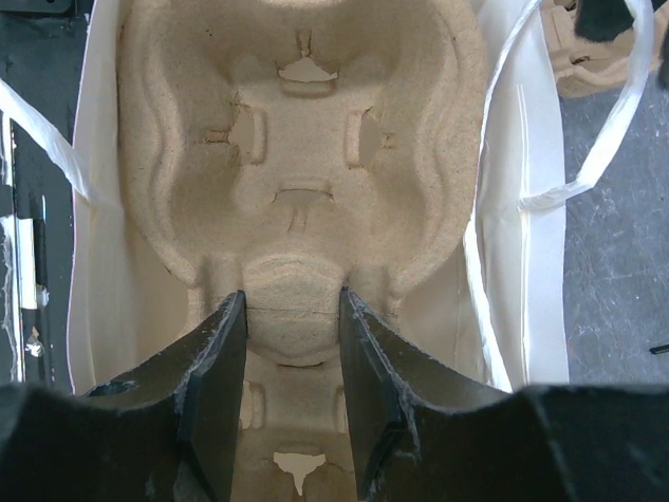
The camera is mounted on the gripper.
Question: What's the approach-axis offset to the brown cup carrier @ x=588, y=62 from the fingertips in cm?
Answer: That'd be 27.5 cm.

Question: The brown cup carrier @ x=588, y=62: left or right of the hand?
Answer: From what I can see, right.

